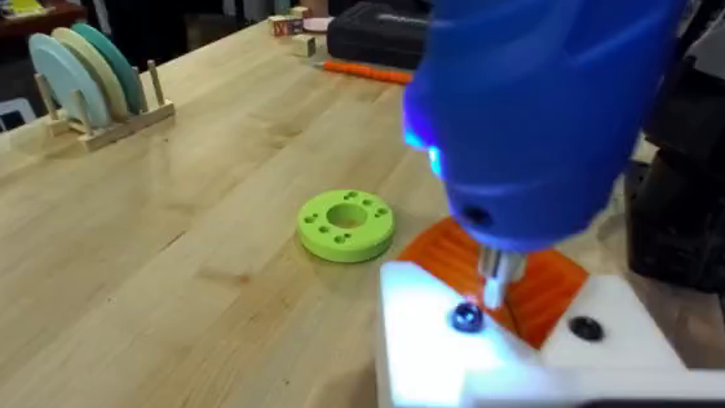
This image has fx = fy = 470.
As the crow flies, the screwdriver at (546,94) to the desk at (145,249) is 0.394 meters.
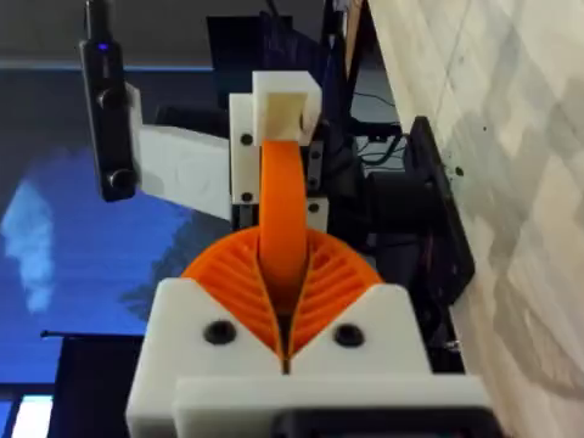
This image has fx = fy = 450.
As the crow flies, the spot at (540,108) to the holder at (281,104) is 0.174 meters.
